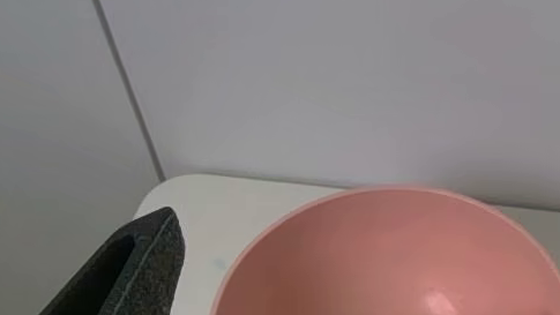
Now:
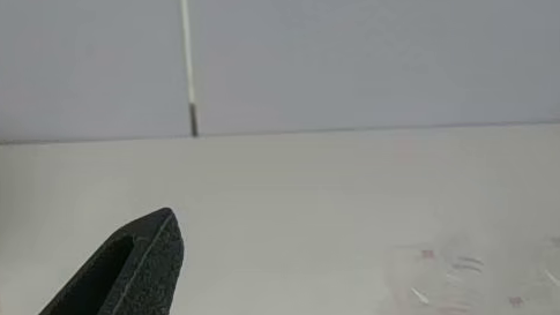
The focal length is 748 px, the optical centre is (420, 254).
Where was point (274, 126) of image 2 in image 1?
out of view
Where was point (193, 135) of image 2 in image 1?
out of view
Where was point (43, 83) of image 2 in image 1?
out of view
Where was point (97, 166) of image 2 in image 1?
out of view
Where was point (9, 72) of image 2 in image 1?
out of view
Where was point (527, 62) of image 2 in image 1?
out of view
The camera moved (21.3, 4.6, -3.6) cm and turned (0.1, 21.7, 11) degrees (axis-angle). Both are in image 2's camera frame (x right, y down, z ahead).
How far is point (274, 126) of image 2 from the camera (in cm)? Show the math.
Same point in image 1: out of view, so can't triangulate
Estimated depth: about 52.7 cm
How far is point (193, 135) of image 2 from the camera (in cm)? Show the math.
Same point in image 1: out of view, so can't triangulate
Estimated depth: about 51.6 cm
